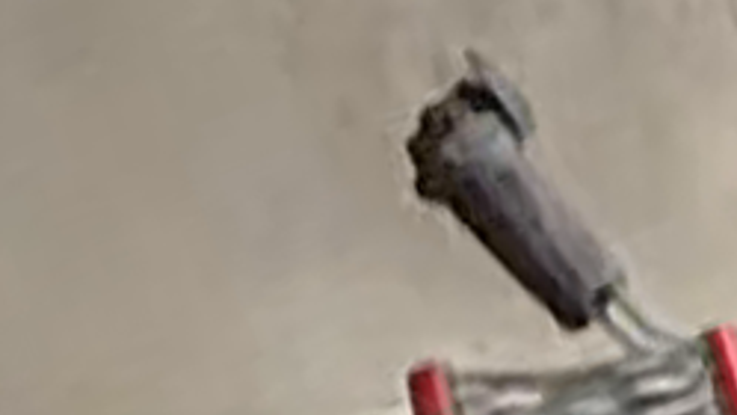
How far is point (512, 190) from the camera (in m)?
1.91
